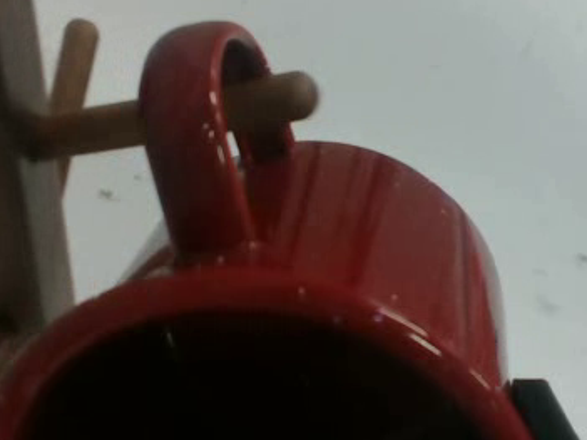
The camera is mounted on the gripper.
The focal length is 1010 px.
Question: Find the real distance, not the image one, between the surface at column 562, row 188 and the surface at column 56, row 273. Use mm.
Answer: Estimated: 403mm.

Question: Give me the range from the camera to the surface at column 562, row 188. Use mm.
Answer: 583mm.

Question: I want to know how far the surface at column 56, row 273 is from the camera. Use mm.
Answer: The camera is 241mm from the surface at column 56, row 273.

